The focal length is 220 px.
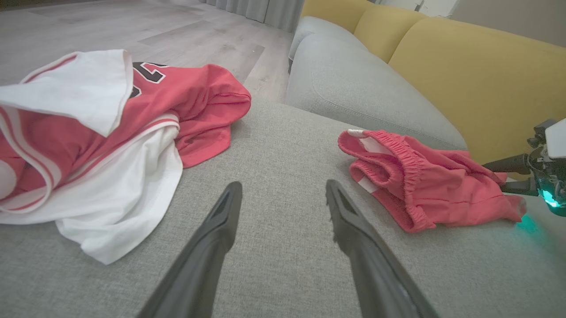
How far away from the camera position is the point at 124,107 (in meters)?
0.17

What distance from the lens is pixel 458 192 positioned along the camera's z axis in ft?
0.79

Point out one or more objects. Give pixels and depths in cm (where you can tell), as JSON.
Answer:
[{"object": "jersey", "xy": [88, 133]}, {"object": "shorts", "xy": [424, 186], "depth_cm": 20.7}]

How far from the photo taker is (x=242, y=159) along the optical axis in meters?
0.23

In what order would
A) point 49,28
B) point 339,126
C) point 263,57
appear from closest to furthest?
point 339,126 < point 49,28 < point 263,57

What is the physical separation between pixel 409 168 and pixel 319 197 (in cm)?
8.7

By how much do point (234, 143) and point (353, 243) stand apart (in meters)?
0.20

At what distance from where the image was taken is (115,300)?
0.12 meters

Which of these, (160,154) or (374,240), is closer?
(374,240)

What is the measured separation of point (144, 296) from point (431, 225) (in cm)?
23.8

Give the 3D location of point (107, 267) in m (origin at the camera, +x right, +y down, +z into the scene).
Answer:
(-0.109, 0.062, 0.129)

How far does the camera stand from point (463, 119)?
2.473ft

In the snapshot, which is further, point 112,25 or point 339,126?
point 112,25

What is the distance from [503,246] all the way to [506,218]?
2.79 inches

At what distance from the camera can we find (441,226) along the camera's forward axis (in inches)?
9.26

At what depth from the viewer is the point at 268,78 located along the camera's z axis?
4.968 feet

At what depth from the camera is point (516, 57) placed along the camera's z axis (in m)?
0.64

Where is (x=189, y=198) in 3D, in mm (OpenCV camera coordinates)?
(-77, 25, 178)
